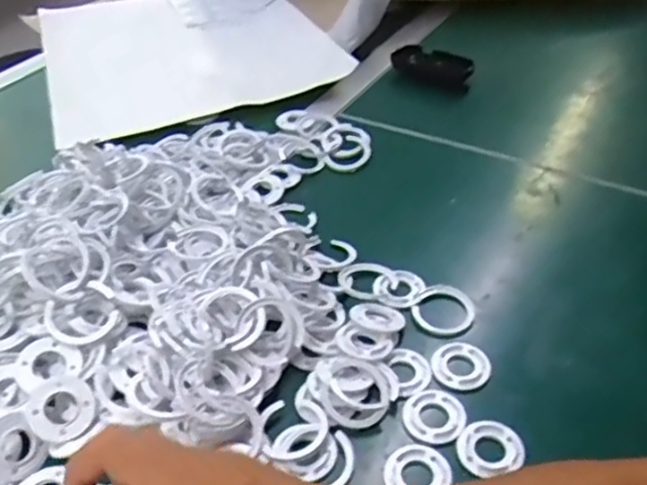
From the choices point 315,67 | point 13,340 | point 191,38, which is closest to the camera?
point 13,340

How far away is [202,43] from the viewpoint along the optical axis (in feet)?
3.255

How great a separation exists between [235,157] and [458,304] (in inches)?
11.78

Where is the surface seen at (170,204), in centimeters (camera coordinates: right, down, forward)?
(-13.9, -3.5, 60.1)

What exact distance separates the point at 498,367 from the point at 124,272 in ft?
1.037

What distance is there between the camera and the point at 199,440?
43.9 cm

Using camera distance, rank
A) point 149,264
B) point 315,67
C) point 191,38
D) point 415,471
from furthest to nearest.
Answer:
point 191,38 → point 315,67 → point 149,264 → point 415,471

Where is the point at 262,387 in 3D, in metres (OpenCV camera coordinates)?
(-0.045, 0.106, 0.474)

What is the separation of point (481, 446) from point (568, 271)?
0.226 metres

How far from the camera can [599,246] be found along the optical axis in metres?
0.634

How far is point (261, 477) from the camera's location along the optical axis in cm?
32.4

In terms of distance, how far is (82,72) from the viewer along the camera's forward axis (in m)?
0.973

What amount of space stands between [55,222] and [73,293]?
2.81 inches

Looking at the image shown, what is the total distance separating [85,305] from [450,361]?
0.931 ft

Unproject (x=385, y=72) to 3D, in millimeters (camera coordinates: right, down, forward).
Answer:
(81, -221, 848)

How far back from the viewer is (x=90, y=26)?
102.7 centimetres

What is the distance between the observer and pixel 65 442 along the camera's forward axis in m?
0.450

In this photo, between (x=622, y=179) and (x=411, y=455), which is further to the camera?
(x=622, y=179)

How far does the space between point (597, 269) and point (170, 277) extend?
395 millimetres

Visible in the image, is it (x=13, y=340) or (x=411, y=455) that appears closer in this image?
(x=411, y=455)

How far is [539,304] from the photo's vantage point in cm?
58.6

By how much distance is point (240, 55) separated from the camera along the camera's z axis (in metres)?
0.946

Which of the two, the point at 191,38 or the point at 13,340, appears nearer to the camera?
the point at 13,340
